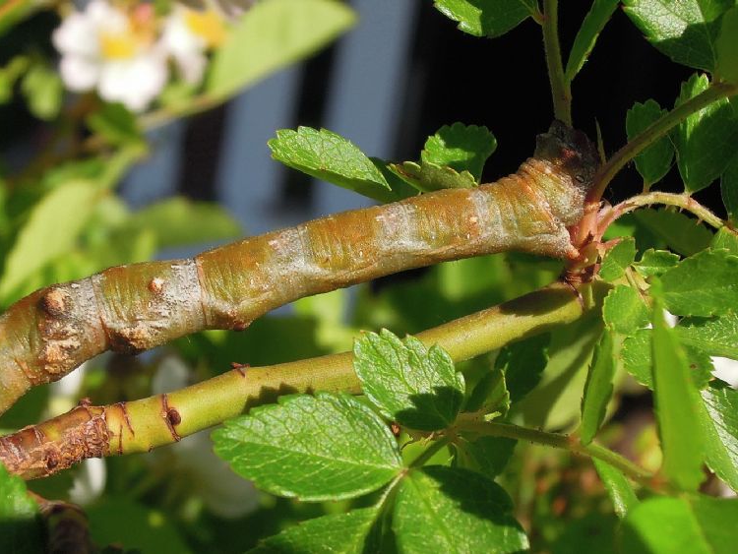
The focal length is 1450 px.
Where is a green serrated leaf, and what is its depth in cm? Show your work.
Location: (675, 403)
Edge pixels: (656, 287), (689, 488)
Size in pixels = sqrt((689 - 656)^2 + (488 - 287)^2) = 204 px
Real size ≈ 1.1 cm
Depth = focal length * real size / size in pixels = 1450 * 1.1 / 204 = 7.8 cm
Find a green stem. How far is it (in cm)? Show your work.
Location: (562, 444)
Edge pixels: (459, 420), (662, 486)
Size in pixels = sqrt((662 - 459)^2 + (486 - 420)^2) = 213 px
Real size ≈ 1.3 cm
Depth = focal length * real size / size in pixels = 1450 * 1.3 / 213 = 8.8 cm
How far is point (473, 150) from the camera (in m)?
0.109
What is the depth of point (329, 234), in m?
0.102
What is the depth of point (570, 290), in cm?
10.4
